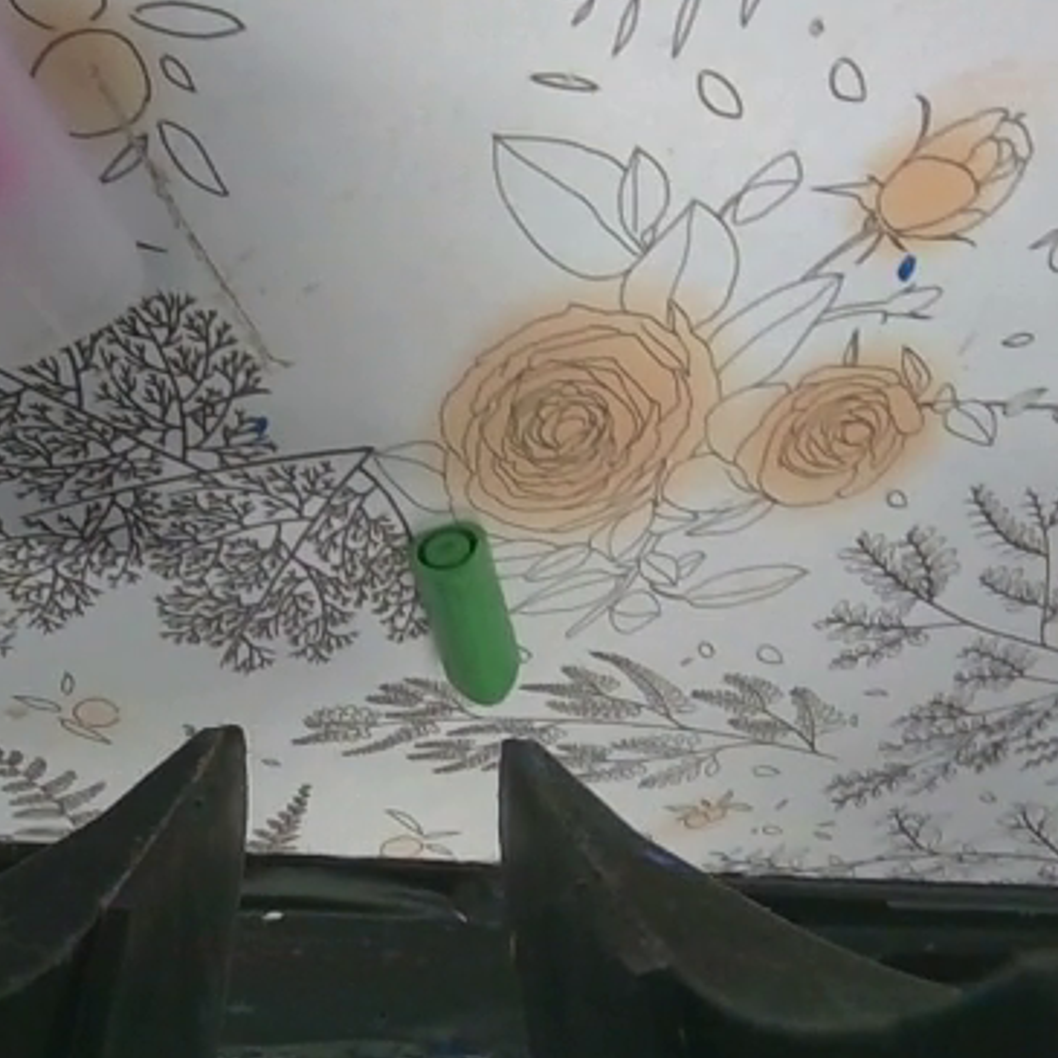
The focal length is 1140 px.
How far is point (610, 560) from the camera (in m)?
0.18
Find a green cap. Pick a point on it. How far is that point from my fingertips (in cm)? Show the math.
Where the fingertips would meet: at (366, 759), depth ~ 14.9 cm
Green cap: at (462, 595), depth ~ 17.4 cm
Forward = object depth - fingertip depth = 17.4 - 14.9 = 2.5 cm
Right of the fingertips ~ 1.4 cm
Down from the fingertips ~ -2.2 cm
Straight-line distance = sqrt(forward**2 + right**2 + down**2) = sqrt(2.5**2 + 1.4**2 + (-2.2)**2) = 3.6 cm
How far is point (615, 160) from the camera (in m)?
0.14
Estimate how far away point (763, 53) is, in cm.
12.8
